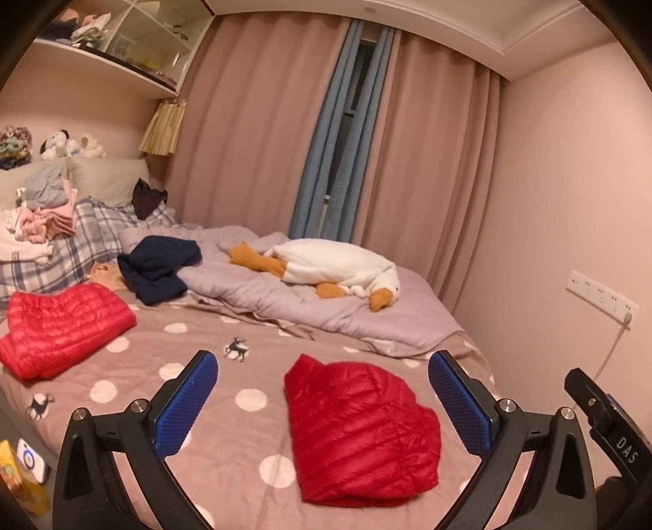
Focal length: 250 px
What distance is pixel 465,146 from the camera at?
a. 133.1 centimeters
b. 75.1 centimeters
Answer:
a. 133.1 centimeters
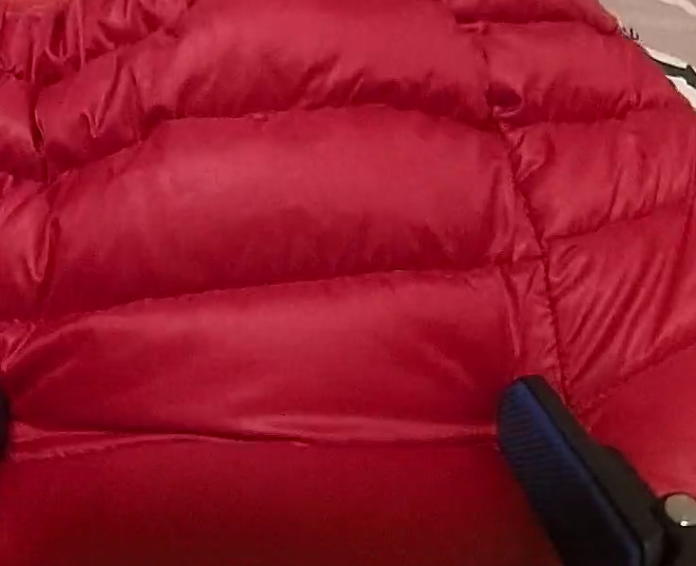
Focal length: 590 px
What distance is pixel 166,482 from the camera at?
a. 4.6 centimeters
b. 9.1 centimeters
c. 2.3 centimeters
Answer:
b. 9.1 centimeters
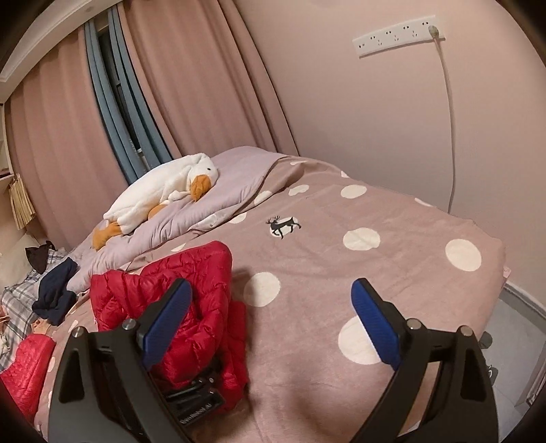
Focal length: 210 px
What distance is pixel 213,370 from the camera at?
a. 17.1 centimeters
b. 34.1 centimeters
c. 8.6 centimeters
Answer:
a. 17.1 centimeters
